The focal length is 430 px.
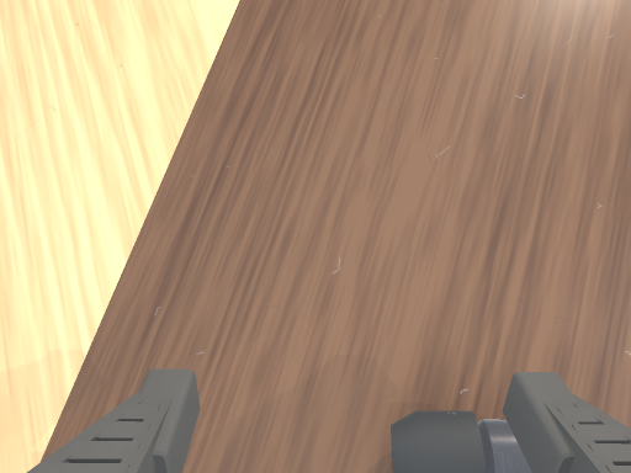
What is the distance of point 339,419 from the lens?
0.413ft

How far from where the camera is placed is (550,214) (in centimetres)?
13.2

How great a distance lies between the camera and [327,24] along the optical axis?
0.164 metres

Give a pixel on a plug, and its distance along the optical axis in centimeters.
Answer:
(454,445), 10.2 centimeters

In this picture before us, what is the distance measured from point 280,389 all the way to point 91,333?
0.068 meters

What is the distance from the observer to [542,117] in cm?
14.1

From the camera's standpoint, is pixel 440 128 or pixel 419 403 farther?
pixel 440 128

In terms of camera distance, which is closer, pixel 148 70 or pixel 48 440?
pixel 48 440

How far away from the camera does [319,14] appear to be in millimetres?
166

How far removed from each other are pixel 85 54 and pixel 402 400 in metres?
0.182

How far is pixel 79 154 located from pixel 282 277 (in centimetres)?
9.6

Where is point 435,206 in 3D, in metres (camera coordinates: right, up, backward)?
(0.039, 0.010, -0.139)

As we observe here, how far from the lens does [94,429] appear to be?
73mm

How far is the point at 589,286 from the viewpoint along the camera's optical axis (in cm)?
12.5

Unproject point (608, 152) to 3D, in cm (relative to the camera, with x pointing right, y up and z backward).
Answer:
(9.3, 2.7, -13.5)

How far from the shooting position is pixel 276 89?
0.524 feet

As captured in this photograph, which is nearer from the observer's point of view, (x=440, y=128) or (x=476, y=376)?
(x=476, y=376)
